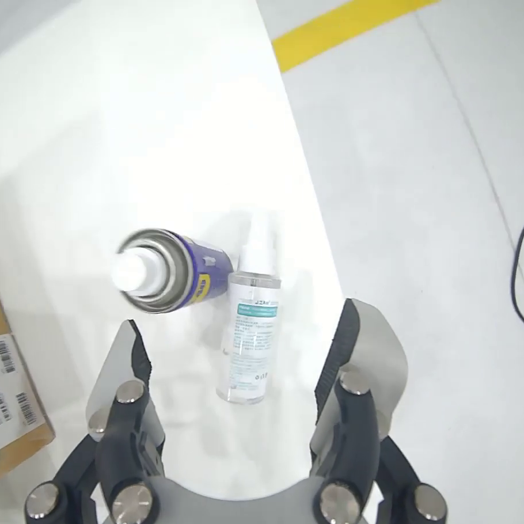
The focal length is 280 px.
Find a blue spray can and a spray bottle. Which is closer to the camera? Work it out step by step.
Blue spray can: pixel (163, 271), depth ~ 13.0 cm
Spray bottle: pixel (253, 290), depth ~ 19.7 cm
Compare the depths: 13.0 < 19.7
Closer: blue spray can
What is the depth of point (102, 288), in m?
0.254
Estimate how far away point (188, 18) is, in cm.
20.7
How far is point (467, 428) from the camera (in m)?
0.719
